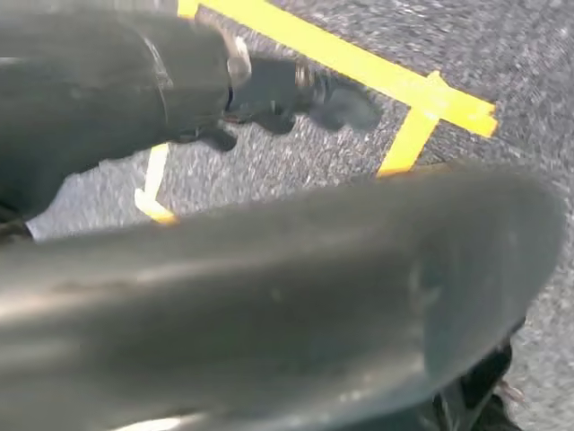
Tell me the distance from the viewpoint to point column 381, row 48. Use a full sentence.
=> As far as I can tell, point column 381, row 48 is 0.534 meters from the camera.
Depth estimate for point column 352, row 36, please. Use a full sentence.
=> Along the camera's viewing axis, point column 352, row 36 is 0.545 meters out.
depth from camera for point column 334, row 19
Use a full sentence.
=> The camera sees point column 334, row 19 at a depth of 0.551 meters.
